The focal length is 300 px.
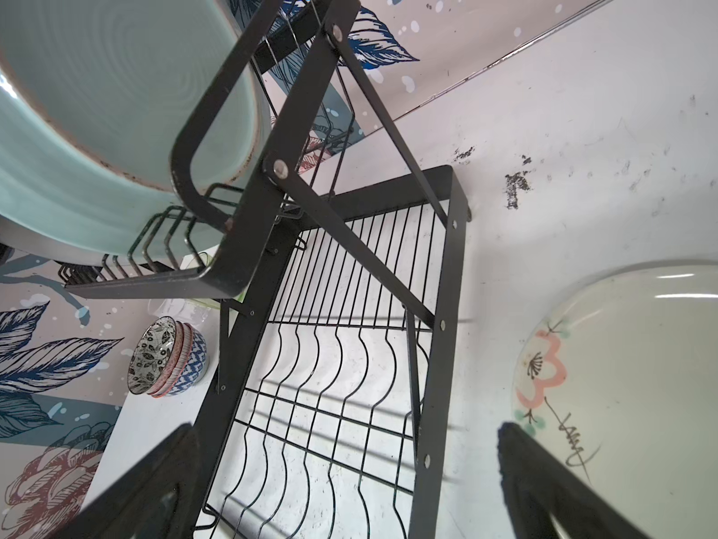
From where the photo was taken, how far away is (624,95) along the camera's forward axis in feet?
1.026

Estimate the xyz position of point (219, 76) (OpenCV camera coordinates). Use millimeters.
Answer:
(-55, -71, 116)

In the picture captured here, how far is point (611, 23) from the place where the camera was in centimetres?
36.0

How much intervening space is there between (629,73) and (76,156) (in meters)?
0.473

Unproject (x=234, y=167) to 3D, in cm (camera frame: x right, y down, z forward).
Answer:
(-8.6, -6.5, 20.4)

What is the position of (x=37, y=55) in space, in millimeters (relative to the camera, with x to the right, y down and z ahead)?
(-152, -95, 135)

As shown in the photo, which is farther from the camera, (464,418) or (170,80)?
(464,418)

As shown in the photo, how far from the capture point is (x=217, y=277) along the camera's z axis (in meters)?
0.116

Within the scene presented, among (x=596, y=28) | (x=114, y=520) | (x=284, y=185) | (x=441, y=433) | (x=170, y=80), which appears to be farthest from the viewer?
(x=596, y=28)

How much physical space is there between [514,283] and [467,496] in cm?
17.4

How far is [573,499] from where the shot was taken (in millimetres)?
65

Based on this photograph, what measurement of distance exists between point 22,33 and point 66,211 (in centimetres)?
7.6

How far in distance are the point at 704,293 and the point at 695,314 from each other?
0.044ft

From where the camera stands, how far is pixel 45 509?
57.8 centimetres

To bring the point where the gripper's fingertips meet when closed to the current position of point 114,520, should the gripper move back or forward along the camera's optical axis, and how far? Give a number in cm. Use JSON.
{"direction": "back", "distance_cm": 3.4}

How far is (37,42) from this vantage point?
0.135 meters

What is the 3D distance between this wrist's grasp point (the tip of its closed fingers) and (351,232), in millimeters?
102

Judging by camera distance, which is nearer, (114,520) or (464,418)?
(114,520)

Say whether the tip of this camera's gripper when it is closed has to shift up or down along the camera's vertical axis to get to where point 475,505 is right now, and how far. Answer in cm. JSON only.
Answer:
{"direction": "down", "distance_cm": 12.0}

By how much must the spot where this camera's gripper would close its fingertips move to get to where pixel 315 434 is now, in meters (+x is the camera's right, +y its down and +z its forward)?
(-0.044, 0.119, 0.235)

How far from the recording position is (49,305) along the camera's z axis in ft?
2.087

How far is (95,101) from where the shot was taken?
0.506 feet

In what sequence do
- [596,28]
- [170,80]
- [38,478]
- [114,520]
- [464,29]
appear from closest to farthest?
[114,520]
[170,80]
[596,28]
[464,29]
[38,478]

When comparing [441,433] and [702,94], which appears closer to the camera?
[441,433]

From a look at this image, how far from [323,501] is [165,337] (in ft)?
1.309

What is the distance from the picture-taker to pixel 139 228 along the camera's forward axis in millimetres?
168

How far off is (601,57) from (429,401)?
404 millimetres
